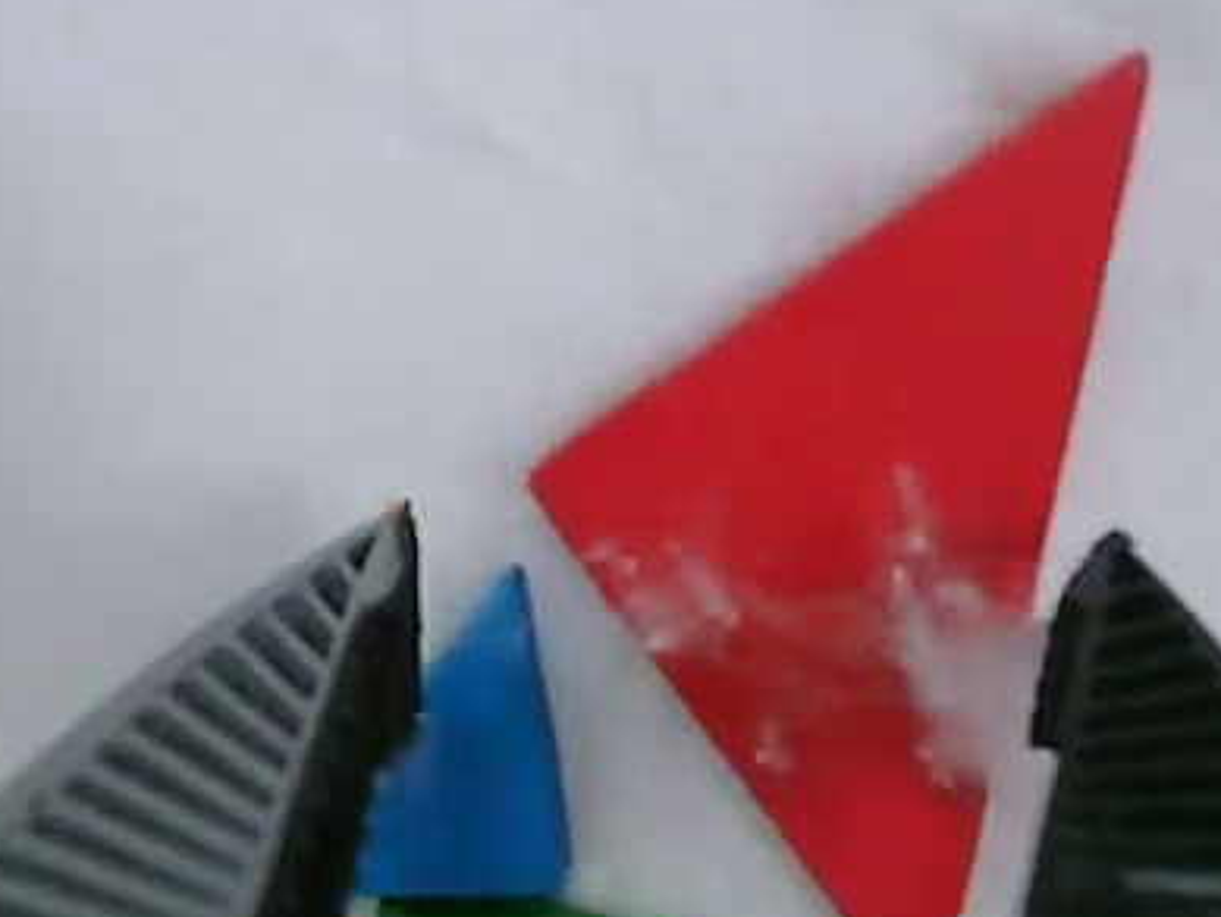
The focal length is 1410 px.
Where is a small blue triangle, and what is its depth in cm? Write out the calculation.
Location: (469, 764)
Opposite edges: (464, 623), (464, 899)
Apparent span = 899 - 623 = 276 px
True span ≈ 3.1 cm
Distance = focal length · true span / apparent span = 1410 · 3.1 / 276 = 15.8 cm
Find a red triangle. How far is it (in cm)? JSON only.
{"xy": [883, 469], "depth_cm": 15.4}
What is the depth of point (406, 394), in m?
0.165
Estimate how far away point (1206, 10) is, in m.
0.141
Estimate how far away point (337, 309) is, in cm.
16.4
